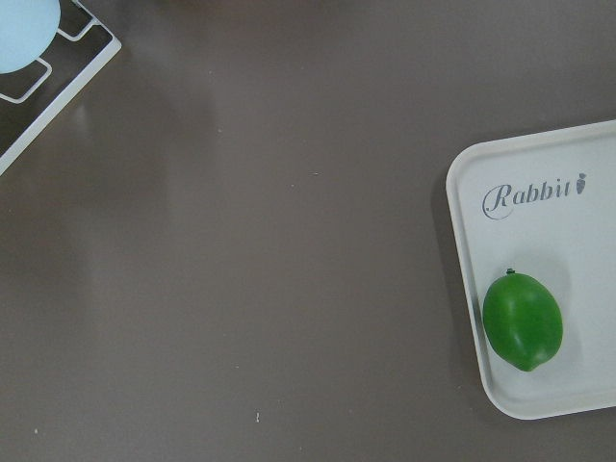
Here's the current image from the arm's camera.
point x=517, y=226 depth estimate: 369 millimetres.
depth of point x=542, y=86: 377 millimetres.
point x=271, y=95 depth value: 387 millimetres.
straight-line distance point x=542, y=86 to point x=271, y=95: 229 millimetres.
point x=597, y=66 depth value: 376 millimetres.
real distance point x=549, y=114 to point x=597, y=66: 58 millimetres.
